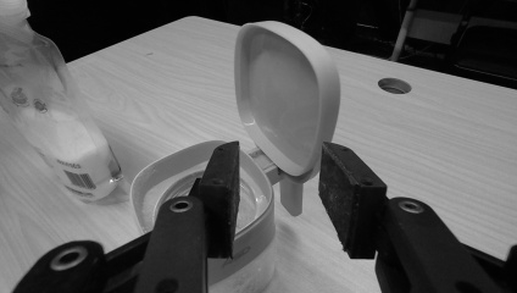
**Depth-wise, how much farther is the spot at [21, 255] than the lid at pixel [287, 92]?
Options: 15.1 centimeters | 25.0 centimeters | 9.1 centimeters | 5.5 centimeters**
9.1 centimeters

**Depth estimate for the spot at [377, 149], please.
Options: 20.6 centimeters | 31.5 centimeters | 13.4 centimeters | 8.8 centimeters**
31.5 centimeters

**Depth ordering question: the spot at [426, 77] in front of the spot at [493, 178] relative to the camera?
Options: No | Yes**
No

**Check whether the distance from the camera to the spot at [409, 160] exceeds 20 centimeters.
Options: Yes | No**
Yes

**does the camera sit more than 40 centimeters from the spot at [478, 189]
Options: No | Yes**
No

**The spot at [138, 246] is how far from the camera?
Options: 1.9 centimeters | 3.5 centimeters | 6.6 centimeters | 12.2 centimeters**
6.6 centimeters

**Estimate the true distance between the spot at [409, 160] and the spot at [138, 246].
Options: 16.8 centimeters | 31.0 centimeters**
31.0 centimeters

